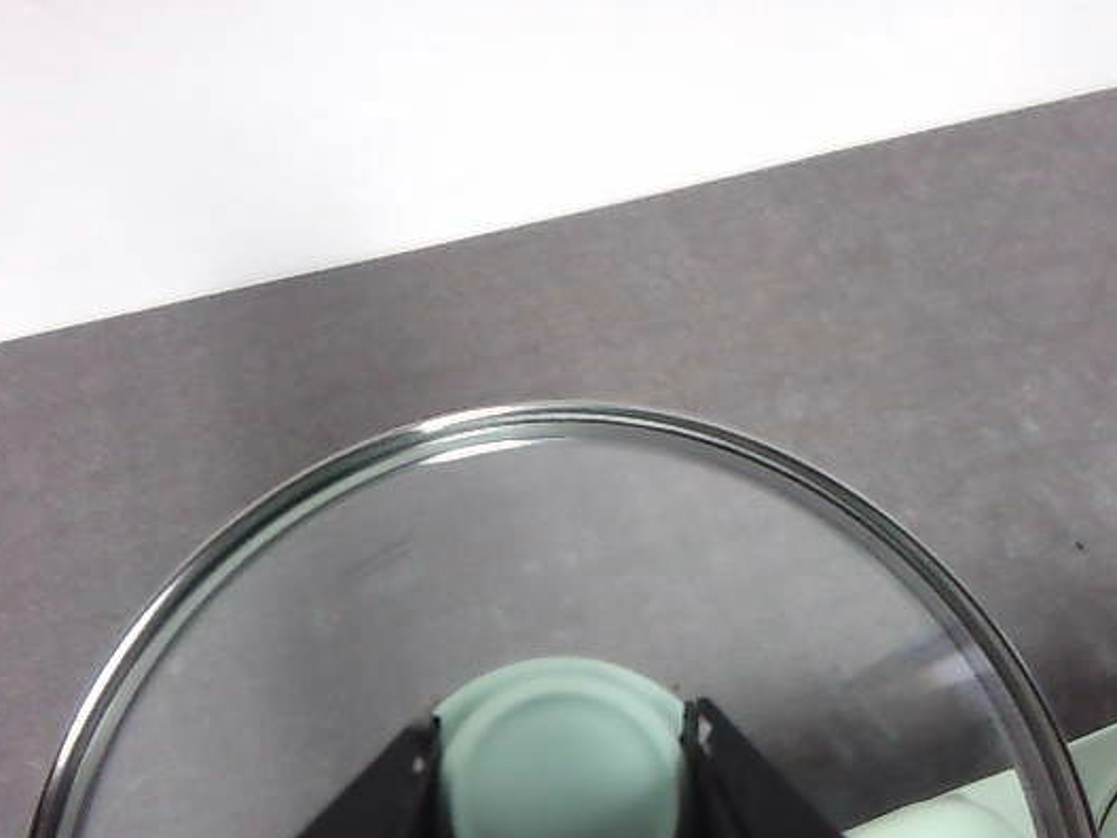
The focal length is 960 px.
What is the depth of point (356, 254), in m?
0.538
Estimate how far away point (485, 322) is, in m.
0.531
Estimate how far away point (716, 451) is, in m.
0.176
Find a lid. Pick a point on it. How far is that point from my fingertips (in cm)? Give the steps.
Where the fingertips would meet: at (571, 739), depth: about 12.3 cm
Lid: at (733, 580), depth: about 43.0 cm
Forward = object depth - fingertip depth = 43.0 - 12.3 = 30.7 cm
Right of the fingertips: about 7.5 cm
Down from the fingertips: about 0.3 cm
Distance = sqrt(forward^2 + right^2 + down^2) = sqrt(30.7^2 + 7.5^2 + 0.3^2) = 31.6 cm
